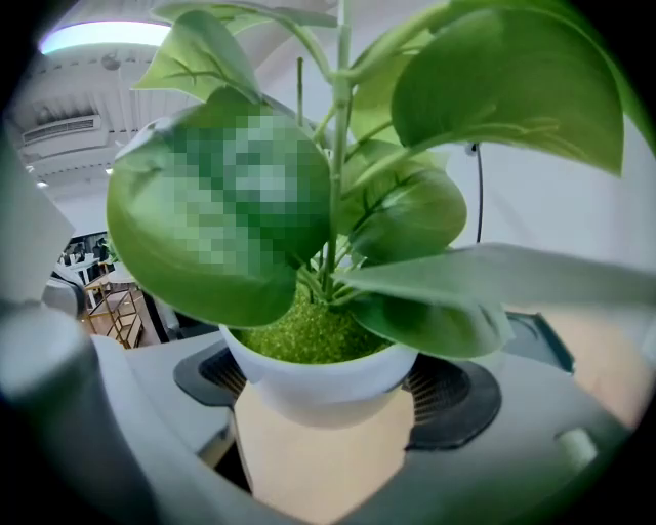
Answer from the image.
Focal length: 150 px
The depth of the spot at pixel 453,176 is 422 mm.
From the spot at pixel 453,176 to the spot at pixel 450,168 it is 34 mm.
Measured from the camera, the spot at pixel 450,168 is 423 mm away.
